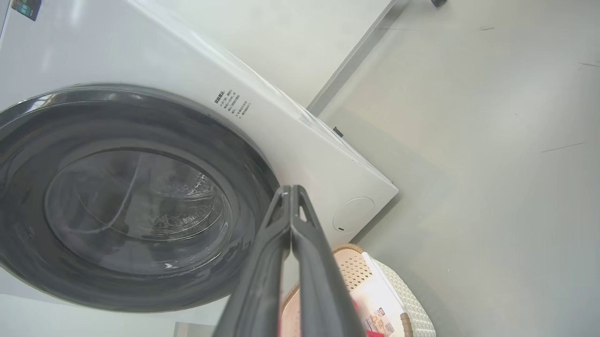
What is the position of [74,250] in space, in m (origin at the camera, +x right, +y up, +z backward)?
(-0.421, -0.116, -0.418)

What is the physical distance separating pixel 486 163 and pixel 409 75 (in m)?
0.438

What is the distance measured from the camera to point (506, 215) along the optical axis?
0.401m

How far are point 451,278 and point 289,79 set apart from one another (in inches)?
32.30

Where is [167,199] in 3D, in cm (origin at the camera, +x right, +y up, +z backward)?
(-26.5, -2.2, -45.9)

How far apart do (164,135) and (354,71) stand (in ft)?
2.983

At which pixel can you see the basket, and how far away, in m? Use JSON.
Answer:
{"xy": [398, 295], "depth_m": 0.360}

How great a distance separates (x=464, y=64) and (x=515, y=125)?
257mm

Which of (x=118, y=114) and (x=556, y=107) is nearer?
(x=118, y=114)

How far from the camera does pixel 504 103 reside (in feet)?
1.583

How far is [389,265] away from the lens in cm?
53.7

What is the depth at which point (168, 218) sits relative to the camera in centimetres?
48.4

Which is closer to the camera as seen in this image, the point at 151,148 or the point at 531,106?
the point at 151,148

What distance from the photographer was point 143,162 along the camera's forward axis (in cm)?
39.2

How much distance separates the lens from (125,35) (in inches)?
11.05

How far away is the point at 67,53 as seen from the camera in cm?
27.2

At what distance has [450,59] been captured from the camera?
0.647 m

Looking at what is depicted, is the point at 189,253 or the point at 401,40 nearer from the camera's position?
the point at 189,253
